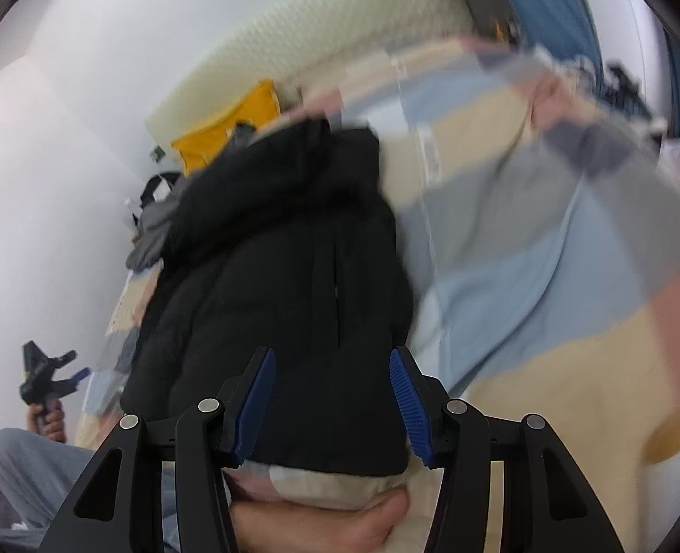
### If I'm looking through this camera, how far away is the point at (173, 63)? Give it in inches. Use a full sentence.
The distance between the lens and the point at (173, 63) is 37.1 in.

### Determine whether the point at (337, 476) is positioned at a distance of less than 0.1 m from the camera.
No

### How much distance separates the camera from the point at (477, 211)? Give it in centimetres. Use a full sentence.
The depth of the point at (477, 211) is 28.1 cm.

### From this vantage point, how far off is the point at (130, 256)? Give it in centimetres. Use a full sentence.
The camera is separated from the point at (130, 256) by 89.9 cm.

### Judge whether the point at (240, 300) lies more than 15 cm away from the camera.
Yes

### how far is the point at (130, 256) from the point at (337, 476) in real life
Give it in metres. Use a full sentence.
The 3D distance between the point at (337, 476) and the point at (130, 256) comes to 1.128 m.

